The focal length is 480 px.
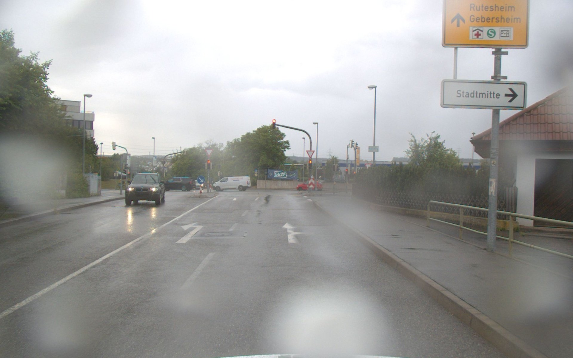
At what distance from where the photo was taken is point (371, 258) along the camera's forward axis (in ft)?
29.6

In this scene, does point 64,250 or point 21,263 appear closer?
point 21,263

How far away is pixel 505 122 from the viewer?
1593cm

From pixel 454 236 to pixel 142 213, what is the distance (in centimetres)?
1837

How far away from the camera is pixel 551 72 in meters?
8.70

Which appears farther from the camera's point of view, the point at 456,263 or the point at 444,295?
the point at 456,263

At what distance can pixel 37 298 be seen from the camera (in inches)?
235

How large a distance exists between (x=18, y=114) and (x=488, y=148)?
2450cm

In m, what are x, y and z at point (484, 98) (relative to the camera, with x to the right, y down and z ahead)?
(3.60, -1.38, 8.98)

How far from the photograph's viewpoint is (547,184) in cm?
1568

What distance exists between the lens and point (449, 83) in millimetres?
8995

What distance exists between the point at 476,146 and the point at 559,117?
2.69m

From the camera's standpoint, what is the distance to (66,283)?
22.6 feet

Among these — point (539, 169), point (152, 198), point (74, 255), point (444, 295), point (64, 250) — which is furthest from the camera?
point (152, 198)

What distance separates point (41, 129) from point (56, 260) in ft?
86.7

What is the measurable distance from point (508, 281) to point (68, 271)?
260 inches

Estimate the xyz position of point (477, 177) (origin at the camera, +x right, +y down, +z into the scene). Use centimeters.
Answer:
(574, 5, 1481)

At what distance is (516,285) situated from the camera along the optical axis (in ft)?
20.6

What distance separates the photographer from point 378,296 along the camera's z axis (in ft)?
20.4

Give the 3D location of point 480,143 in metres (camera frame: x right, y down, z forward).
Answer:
(6.27, -1.05, 15.99)

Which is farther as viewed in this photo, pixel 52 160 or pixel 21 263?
pixel 52 160

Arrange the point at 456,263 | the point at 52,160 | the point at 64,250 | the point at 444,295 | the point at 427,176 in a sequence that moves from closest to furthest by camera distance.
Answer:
the point at 444,295, the point at 456,263, the point at 64,250, the point at 427,176, the point at 52,160

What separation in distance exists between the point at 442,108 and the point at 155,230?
8.54 meters
